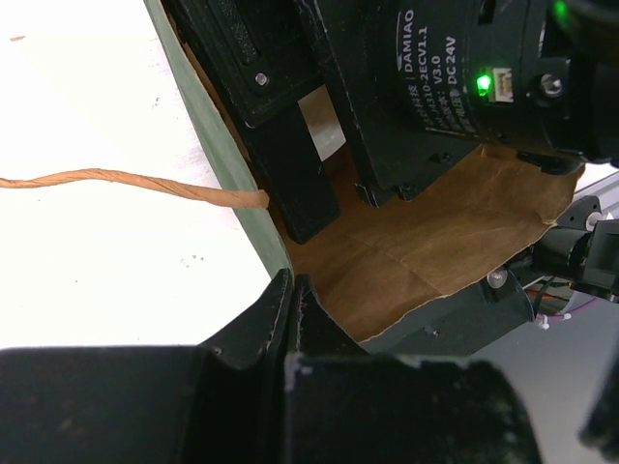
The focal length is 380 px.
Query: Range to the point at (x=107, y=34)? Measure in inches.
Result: 12.7
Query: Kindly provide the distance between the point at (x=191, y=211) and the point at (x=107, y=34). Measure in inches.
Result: 6.6
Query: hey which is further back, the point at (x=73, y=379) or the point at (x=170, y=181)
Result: point at (x=170, y=181)
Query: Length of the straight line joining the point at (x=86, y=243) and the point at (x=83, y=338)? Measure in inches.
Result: 3.6
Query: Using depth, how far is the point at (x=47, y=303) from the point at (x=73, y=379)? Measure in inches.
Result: 15.1
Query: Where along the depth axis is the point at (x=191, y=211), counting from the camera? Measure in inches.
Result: 14.4
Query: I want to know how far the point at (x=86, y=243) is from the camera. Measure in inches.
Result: 13.6
